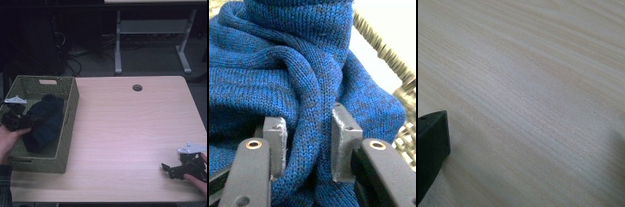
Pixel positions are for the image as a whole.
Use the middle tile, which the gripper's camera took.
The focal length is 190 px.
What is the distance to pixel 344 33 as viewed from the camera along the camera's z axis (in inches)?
3.87

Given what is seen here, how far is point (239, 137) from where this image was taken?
0.312 feet

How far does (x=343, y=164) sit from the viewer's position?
0.270ft

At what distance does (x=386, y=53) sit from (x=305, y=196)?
141 mm

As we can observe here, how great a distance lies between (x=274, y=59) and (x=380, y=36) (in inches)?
4.83

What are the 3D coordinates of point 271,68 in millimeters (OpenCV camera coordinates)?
(-21, -18, 94)

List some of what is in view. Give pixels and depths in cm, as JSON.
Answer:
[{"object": "knit", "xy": [233, 86], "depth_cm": 8.3}]

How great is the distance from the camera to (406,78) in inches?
6.63

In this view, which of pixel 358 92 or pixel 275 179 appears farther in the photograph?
pixel 358 92

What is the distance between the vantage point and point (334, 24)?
0.093m

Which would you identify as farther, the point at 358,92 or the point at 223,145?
the point at 358,92

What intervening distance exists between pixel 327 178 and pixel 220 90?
0.210 feet

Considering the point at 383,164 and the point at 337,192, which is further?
the point at 337,192

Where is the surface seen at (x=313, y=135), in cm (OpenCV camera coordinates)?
(0.0, 1.4, 8.3)

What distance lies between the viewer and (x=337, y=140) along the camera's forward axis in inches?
3.25

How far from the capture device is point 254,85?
87 millimetres

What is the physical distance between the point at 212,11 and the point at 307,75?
9.35 inches

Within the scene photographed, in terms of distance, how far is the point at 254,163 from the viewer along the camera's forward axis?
0.059 metres
